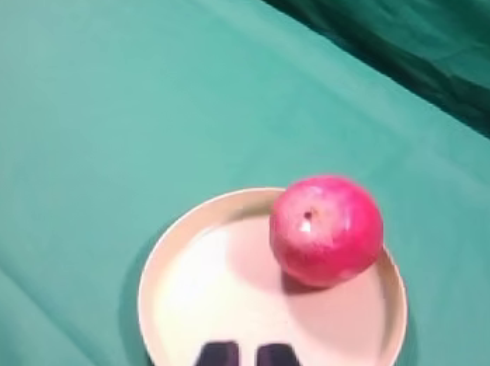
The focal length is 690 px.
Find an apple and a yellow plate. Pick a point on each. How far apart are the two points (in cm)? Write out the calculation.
Apple: at (327, 232), depth: about 42.2 cm
Yellow plate: at (200, 293), depth: about 47.2 cm
Difference across the image: about 9.2 cm
Depth difference = 47.2 - 42.2 = 5.0 cm
Straight-line distance = sqrt(difference across the image^2 + depth difference^2) = sqrt(9.2^2 + 5.0^2) = 10.5 cm
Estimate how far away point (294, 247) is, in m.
0.43
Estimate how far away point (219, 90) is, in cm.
58.7
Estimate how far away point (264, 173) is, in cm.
53.6
